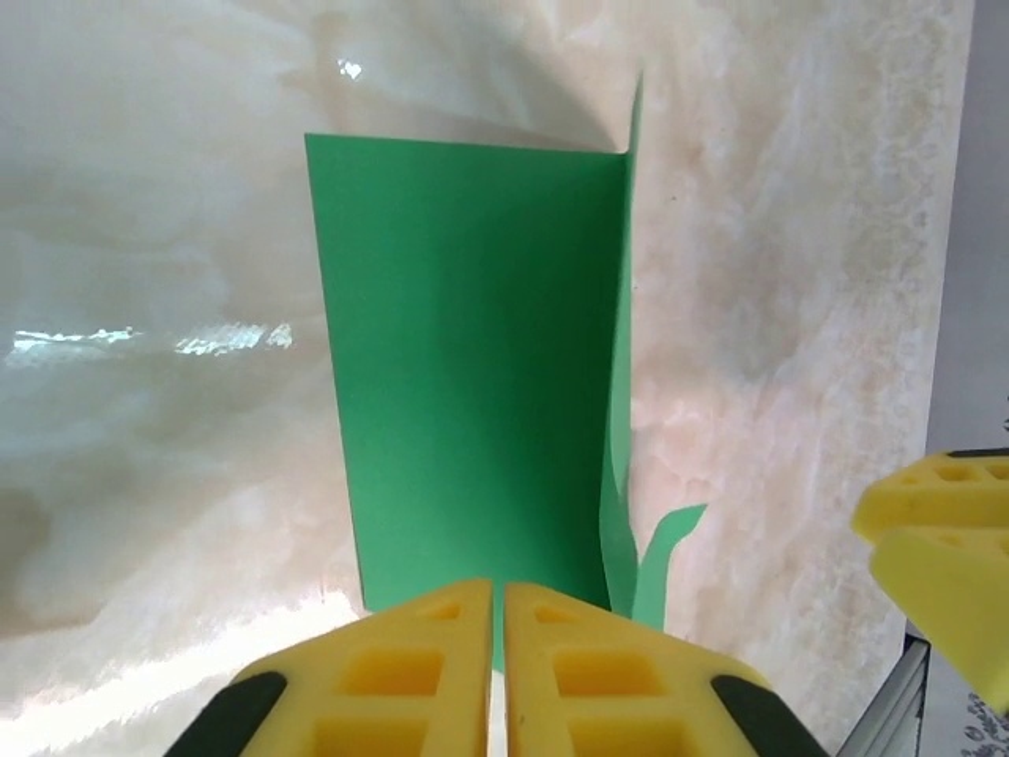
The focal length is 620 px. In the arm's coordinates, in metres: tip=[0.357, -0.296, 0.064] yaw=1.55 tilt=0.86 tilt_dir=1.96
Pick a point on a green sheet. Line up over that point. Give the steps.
Green sheet: at (475, 261)
Spot straight below the gripper: (329, 526)
Error right in the picture ≈ 0.039 m
Error up in the picture ≈ 0.055 m
Picture right, in the arm's axes = (cos(yaw), sin(yaw)) = (cos(1.55), sin(1.55)) = (0.021, 1.000)
Picture up, in the arm's axes = (-sin(yaw), cos(yaw)) = (-1.000, 0.021)
Move = error right · picture right + error up · picture up = 0.039 · (0.021, 1.000) + 0.055 · (-1.000, 0.021) = (-0.054, 0.040) m
Goal = tip + move = (0.357, -0.296) + (-0.054, 0.040) = (0.303, -0.256) m
Length of the move = √((-0.054)² + 0.040²) = 0.067 m
Lined up before the move (within 0.02 m)? 0.067 ≥ 0.02, so no
